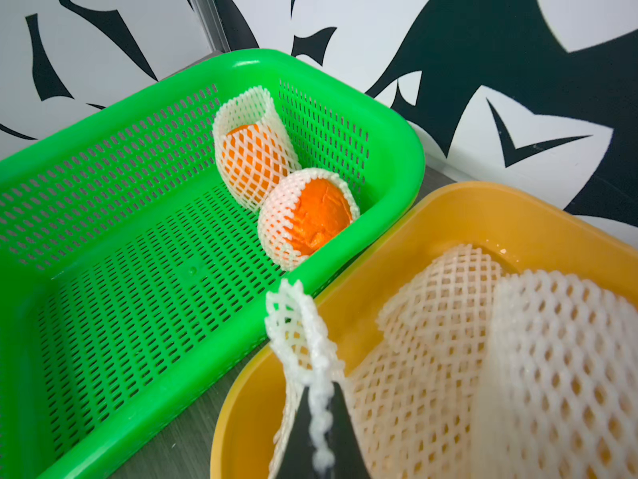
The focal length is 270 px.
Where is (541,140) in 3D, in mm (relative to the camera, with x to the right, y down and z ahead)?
(200, -83, 236)

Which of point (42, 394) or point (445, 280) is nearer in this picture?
point (445, 280)

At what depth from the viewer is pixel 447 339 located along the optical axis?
15.3 cm

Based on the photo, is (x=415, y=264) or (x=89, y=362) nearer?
(x=415, y=264)

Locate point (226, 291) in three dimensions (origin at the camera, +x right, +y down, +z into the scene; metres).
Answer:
(-0.083, 0.044, 0.243)

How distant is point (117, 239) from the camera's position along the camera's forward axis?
11.55 inches

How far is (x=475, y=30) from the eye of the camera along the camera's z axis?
230 mm

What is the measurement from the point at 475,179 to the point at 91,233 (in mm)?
418

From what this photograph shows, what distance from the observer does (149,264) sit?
0.891 ft

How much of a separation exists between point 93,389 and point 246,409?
15.8 cm

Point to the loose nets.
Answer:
[536,352]

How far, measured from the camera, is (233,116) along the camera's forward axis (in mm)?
238

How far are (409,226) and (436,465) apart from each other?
0.413ft

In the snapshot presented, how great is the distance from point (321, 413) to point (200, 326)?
7.36 inches

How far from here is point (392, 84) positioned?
1.054 feet

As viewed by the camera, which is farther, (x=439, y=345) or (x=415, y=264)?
(x=415, y=264)

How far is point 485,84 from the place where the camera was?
247 mm

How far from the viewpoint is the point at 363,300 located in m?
0.185
